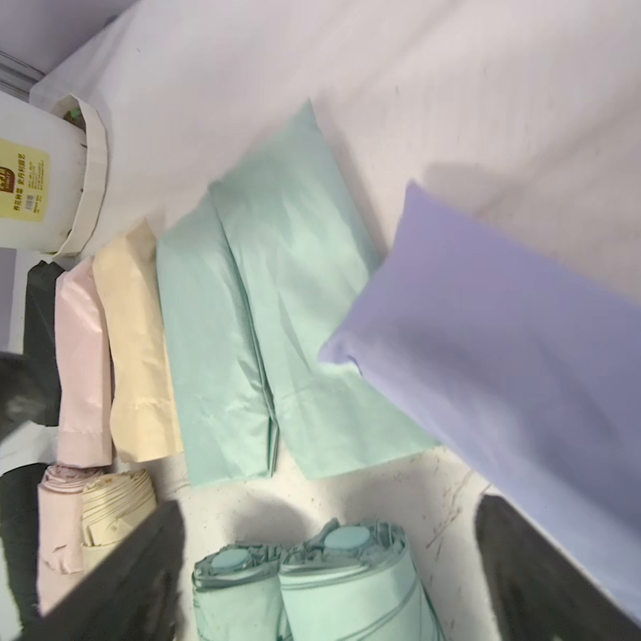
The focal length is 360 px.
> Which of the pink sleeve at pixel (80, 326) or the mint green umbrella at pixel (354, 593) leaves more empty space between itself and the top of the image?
The mint green umbrella.
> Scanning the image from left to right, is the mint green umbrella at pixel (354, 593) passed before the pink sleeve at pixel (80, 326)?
No.
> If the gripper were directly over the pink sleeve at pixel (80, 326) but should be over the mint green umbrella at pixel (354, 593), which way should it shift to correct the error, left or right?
Right.
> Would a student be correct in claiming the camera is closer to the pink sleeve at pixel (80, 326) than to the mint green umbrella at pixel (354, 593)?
No.
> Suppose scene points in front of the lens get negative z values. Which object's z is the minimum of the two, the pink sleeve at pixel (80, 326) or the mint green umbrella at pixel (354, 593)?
The pink sleeve.
